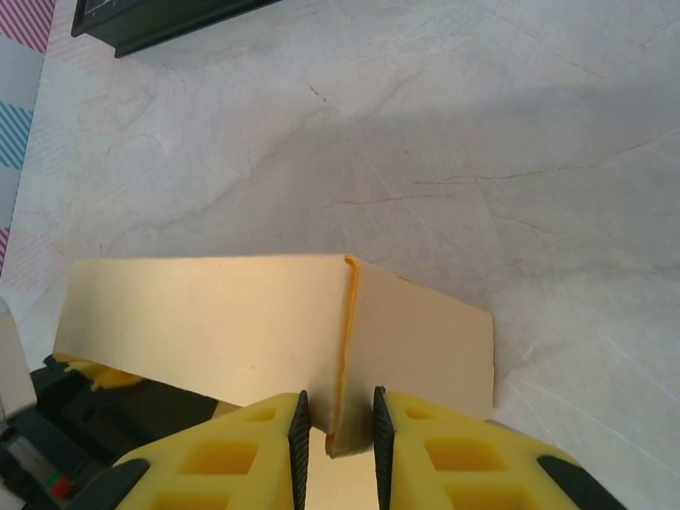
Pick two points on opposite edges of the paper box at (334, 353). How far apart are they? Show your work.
Actual size ≈ 18.6 cm
Edges: (82, 261), (490, 410)
Size in the image = √((490 − 82)² + (410 − 261)²) = 434 px
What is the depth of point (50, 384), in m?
0.179
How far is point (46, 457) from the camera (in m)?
0.154
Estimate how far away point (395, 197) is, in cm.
20.3
